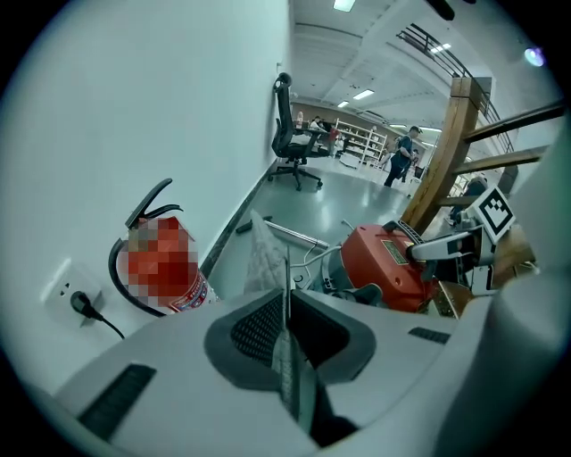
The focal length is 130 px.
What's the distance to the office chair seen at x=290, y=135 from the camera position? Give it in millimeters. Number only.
1163
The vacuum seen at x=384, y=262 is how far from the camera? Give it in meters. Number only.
0.182
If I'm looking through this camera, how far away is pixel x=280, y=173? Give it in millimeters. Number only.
1570
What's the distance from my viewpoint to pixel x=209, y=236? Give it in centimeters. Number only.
56.2
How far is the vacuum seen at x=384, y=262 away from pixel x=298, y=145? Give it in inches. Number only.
52.8
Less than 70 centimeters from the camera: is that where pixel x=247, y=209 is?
No
